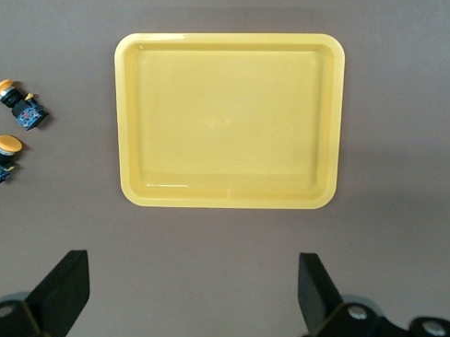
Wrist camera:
Q: Determine whether the yellow tray is narrower than 20 cm.
[A] No
[B] Yes
A: [A] No
